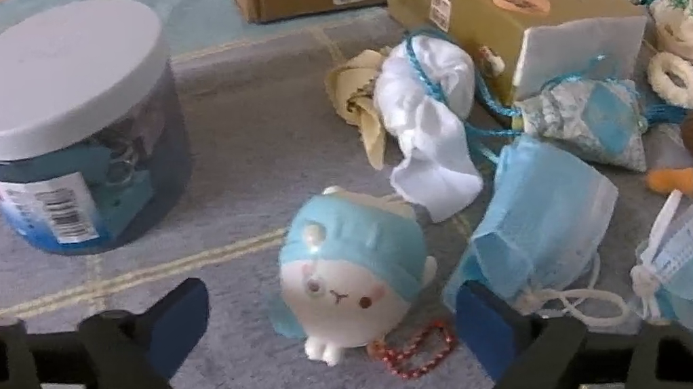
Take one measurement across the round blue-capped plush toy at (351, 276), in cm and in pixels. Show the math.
True size ≈ 4.4 cm
Opposite edges: (289, 229), (404, 315)
Size in the image = √((404 - 289)² + (315 - 229)²) = 144 px
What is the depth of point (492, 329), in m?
0.110
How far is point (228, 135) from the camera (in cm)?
24.5
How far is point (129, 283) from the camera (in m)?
0.182
